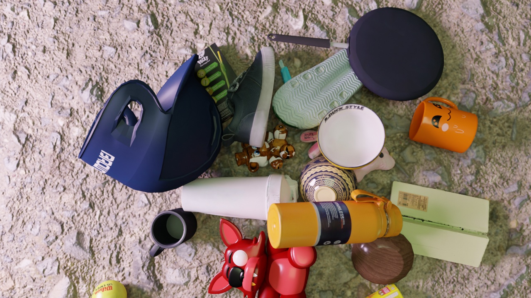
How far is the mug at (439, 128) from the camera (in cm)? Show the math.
Edge pixels: (413, 114), (476, 133)
True size across the line of sight ≈ 12.6 cm
Size in the image = √((476 - 413)² + (133 - 114)²) = 66 px
Focal length ≈ 380 px
Depth = focal length · true size / size in the image = 380 · 12.6 / 66 = 72.5 cm
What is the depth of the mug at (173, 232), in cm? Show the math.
Edge pixels: (151, 238), (195, 217)
True size across the line of sight ≈ 9.7 cm
Size in the image = √((195 - 151)² + (238 - 217)²) = 49 px
Depth = focal length · true size / size in the image = 380 · 9.7 / 49 = 75.2 cm
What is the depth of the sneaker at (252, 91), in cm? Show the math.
Edge pixels: (264, 46), (252, 145)
True size across the line of sight ≈ 19.1 cm
Size in the image = √((264 - 252)² + (145 - 46)²) = 100 px
Depth = focal length · true size / size in the image = 380 · 19.1 / 100 = 72.6 cm
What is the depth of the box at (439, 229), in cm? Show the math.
Edge pixels: (390, 199), (488, 220)
True size across the line of sight ≈ 19.4 cm
Size in the image = √((488 - 390)² + (220 - 199)²) = 100 px
Depth = focal length · true size / size in the image = 380 · 19.4 / 100 = 73.7 cm
